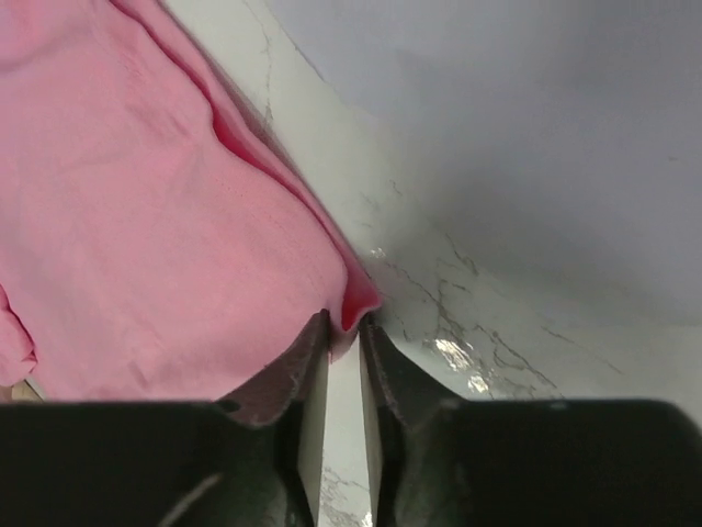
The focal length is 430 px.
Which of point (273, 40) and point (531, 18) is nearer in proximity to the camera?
point (531, 18)

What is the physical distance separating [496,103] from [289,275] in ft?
0.315

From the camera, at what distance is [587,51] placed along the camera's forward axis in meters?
0.081

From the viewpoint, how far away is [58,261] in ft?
0.995

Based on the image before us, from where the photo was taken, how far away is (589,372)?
112mm

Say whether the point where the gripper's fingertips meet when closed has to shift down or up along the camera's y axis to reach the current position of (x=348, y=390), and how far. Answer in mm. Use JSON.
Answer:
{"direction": "down", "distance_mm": 31}

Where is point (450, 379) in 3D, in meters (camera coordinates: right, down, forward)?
(0.034, 0.038, 0.142)

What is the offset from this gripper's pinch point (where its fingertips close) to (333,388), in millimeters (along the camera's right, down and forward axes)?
(-4, 32, 34)

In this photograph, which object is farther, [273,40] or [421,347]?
[421,347]

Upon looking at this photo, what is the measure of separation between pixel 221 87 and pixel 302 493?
12.2 centimetres

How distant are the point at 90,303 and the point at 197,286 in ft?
0.490

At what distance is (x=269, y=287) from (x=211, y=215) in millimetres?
37

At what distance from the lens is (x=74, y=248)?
275mm

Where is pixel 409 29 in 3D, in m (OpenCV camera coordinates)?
(0.014, -0.054, 0.098)

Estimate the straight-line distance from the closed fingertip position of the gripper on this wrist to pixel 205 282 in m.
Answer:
0.084

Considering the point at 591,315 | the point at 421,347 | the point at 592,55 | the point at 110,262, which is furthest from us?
the point at 110,262

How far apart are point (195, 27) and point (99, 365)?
321mm

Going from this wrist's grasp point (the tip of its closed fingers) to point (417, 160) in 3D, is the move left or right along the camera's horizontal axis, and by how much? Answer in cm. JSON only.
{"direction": "right", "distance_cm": 2.0}

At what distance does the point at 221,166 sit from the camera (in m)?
0.153

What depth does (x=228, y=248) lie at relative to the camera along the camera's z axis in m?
0.177

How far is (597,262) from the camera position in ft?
0.322

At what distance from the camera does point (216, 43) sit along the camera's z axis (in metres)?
0.135

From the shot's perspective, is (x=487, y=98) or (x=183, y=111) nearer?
(x=487, y=98)

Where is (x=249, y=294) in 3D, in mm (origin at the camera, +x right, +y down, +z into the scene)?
(-43, 13, 185)

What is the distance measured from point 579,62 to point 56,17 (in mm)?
199

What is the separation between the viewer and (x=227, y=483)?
0.131 feet

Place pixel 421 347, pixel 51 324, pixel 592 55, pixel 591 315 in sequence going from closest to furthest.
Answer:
1. pixel 592 55
2. pixel 591 315
3. pixel 421 347
4. pixel 51 324
